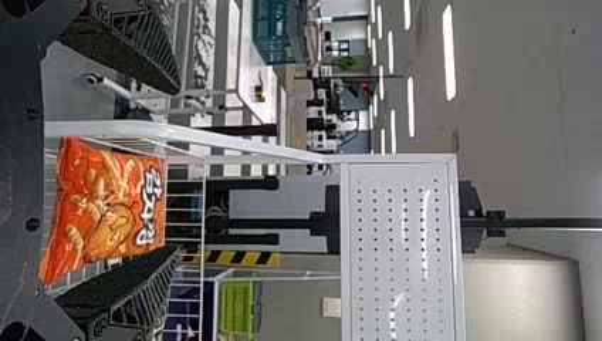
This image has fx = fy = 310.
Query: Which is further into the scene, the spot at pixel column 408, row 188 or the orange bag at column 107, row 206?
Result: the spot at pixel column 408, row 188
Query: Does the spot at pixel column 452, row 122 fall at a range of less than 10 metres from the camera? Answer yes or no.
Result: yes
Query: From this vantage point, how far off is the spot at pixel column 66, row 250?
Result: 0.33 metres
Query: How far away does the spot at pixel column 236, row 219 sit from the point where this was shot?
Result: 1.46 metres
